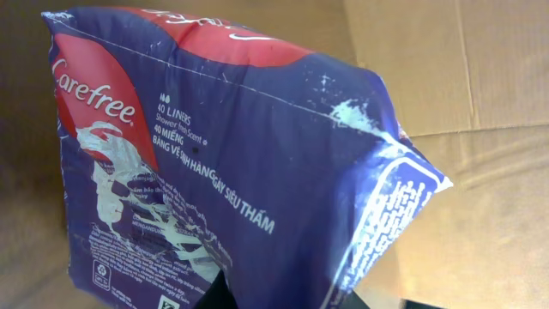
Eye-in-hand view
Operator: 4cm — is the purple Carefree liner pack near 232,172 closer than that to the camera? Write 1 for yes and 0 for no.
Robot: 0
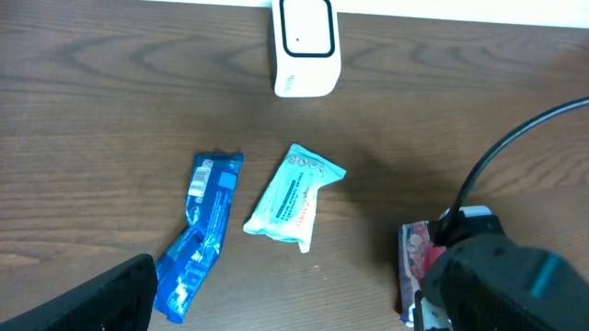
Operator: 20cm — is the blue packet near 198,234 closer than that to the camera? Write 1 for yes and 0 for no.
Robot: 0
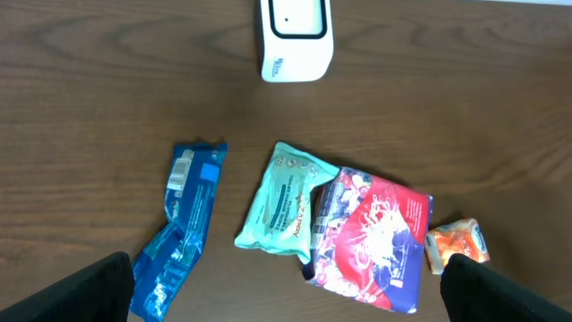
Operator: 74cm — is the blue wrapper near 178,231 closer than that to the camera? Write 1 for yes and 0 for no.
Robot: 1
